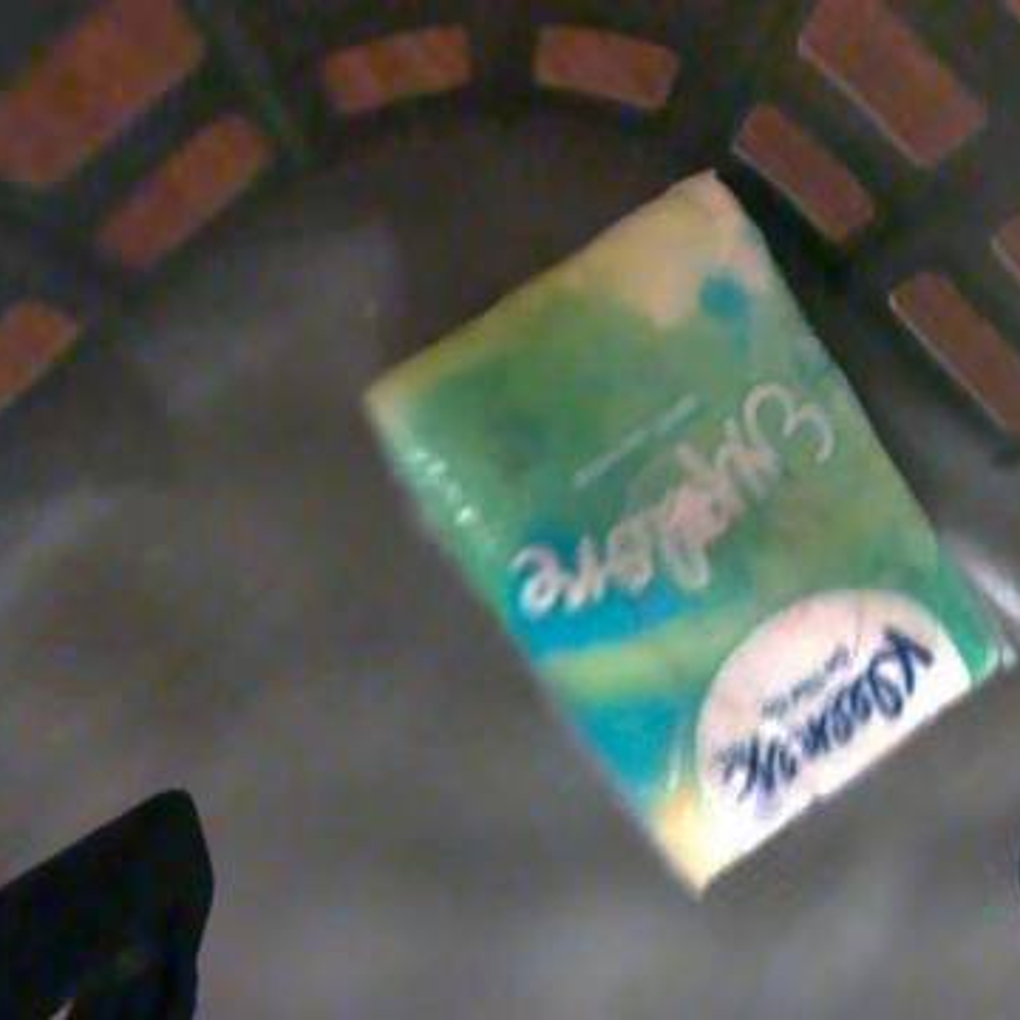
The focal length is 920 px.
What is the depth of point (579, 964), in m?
0.14
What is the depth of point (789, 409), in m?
0.11
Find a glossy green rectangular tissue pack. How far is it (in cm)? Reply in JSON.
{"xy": [678, 539], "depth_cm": 10.7}
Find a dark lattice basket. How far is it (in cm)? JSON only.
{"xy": [86, 653], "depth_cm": 12.6}
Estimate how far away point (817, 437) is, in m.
0.11
